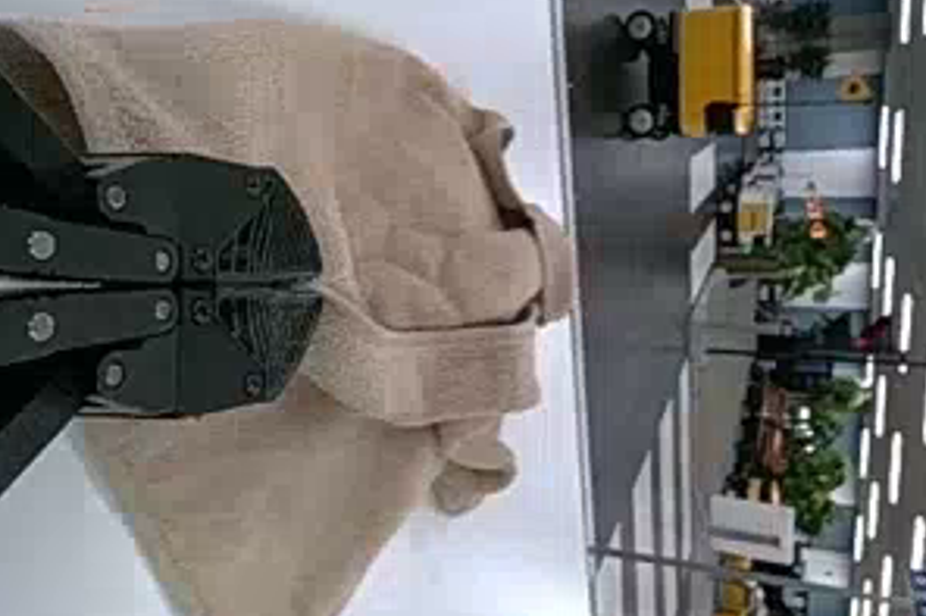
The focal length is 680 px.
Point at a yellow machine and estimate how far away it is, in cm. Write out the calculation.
Pixel: (696, 45)
Edge pixels: (688, 14), (688, 136)
Span in pixels = 136 - 14 = 122 px
Actual span ~ 69.1 cm
Distance = focal length * actual span / span in pixels = 680 * 69.1 / 122 = 385.1 cm
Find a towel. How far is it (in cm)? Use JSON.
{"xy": [267, 492], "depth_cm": 28.4}
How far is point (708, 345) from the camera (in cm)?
743.5
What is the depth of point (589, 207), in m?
3.509
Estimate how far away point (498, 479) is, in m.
0.416
